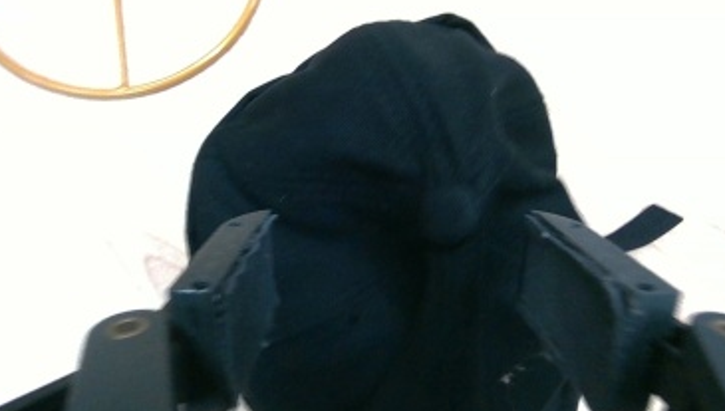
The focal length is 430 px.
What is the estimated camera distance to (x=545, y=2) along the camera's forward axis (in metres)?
0.253

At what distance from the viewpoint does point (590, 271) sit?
0.239 ft

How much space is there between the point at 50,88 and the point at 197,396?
0.702 ft

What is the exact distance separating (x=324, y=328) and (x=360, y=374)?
1.8 cm

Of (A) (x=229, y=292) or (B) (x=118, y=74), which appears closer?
(A) (x=229, y=292)

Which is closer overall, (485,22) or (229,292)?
(229,292)

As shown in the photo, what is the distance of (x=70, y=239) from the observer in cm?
20.5

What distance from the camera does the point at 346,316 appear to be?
0.423ft

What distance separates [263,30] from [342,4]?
0.046 m

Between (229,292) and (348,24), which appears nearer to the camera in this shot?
(229,292)

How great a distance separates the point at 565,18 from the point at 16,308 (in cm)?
32.4

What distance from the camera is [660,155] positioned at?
0.244 meters

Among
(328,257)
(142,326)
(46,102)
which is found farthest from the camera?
(46,102)

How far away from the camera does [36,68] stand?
21.6 cm

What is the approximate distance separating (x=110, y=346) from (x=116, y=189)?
0.572 feet

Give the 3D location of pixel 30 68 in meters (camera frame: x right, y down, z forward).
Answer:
(-0.167, -0.069, 0.216)

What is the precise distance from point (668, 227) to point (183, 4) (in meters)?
0.290

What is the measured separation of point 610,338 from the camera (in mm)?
68

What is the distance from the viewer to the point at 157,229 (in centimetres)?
20.9

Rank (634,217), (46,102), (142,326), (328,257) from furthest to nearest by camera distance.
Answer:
(634,217) > (46,102) > (328,257) > (142,326)

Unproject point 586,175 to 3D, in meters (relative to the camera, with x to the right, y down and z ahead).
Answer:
(0.123, -0.016, 0.237)

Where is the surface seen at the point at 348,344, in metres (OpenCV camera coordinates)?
(-0.004, 0.042, 0.128)

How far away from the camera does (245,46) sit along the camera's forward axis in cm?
23.0
